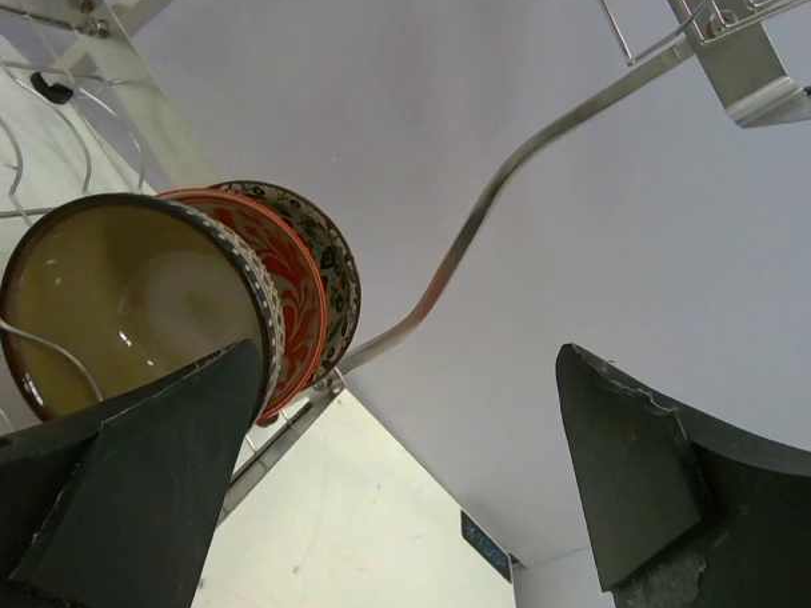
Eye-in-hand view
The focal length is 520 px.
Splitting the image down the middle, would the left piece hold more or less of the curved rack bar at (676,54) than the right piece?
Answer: less
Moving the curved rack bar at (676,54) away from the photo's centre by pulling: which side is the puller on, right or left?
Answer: right
